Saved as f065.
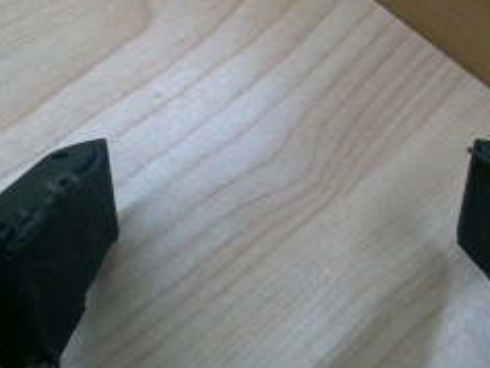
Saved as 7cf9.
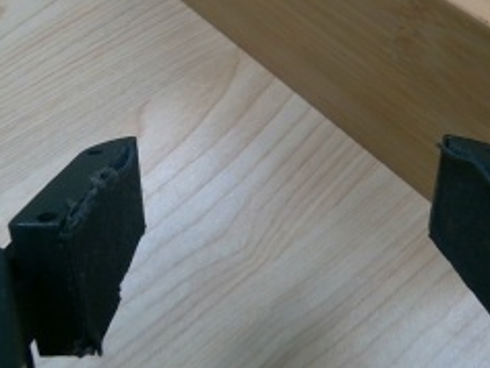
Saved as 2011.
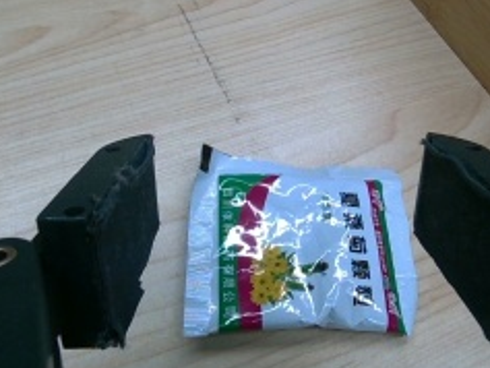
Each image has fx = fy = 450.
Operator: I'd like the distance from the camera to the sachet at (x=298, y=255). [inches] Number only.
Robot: 6.1
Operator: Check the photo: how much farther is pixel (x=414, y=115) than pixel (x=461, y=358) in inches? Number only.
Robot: 1.9
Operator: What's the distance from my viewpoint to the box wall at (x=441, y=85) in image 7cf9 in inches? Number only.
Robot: 4.9
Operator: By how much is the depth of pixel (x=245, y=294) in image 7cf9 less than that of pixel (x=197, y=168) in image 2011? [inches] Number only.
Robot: 1.1
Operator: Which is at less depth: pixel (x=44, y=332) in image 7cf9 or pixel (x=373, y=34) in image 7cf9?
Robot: pixel (x=44, y=332) in image 7cf9
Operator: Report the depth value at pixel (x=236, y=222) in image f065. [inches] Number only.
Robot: 4.1
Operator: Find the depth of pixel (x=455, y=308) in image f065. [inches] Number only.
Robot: 3.9
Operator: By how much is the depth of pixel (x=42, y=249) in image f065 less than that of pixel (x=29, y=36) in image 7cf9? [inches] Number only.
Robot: 5.5
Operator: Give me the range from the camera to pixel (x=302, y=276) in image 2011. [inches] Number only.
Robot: 5.9
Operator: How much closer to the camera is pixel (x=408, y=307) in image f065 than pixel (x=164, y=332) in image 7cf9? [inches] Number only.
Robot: 1.8
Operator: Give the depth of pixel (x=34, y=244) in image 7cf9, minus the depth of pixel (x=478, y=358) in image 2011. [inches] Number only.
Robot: -3.2
